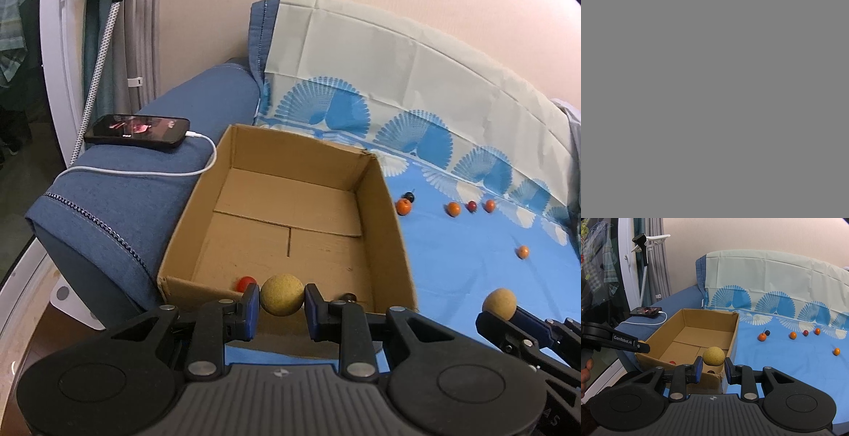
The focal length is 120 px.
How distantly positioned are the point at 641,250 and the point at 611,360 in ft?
3.412

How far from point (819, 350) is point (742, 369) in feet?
2.023

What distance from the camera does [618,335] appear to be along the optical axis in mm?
125

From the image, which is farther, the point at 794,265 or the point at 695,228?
the point at 695,228

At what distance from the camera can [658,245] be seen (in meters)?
0.861

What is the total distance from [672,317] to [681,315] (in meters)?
0.076

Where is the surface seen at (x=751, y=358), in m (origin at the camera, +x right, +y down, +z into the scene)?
(0.151, 0.114, 0.477)

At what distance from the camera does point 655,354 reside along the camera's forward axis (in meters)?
0.431

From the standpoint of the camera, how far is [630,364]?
367 millimetres

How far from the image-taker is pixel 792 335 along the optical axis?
0.546 m

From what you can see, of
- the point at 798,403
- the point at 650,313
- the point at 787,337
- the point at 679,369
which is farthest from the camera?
the point at 787,337

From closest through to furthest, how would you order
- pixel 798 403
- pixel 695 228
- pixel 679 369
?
pixel 798 403
pixel 679 369
pixel 695 228

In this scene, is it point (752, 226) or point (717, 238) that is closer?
point (752, 226)

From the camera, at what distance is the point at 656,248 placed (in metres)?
0.849

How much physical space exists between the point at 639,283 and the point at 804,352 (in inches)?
50.16

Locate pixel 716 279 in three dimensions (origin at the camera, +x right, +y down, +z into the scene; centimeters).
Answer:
(1.3, -33.9, 79.7)

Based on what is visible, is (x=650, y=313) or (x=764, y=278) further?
(x=764, y=278)

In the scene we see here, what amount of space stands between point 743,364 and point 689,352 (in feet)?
0.705

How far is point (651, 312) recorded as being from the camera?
1.585 feet

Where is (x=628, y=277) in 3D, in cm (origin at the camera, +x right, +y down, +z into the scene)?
(-82.3, -51.3, 92.2)

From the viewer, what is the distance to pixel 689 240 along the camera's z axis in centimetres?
86.9

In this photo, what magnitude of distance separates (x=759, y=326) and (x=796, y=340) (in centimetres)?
21.6

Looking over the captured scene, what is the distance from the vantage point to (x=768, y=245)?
69.1cm
